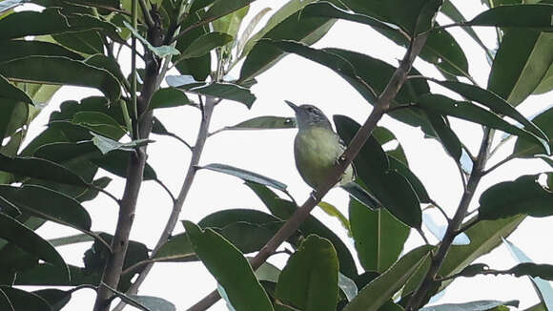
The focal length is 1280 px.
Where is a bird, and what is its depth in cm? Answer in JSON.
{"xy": [322, 153], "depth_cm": 105.2}
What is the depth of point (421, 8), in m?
0.777
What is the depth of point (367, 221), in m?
0.950
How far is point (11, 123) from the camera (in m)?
0.903
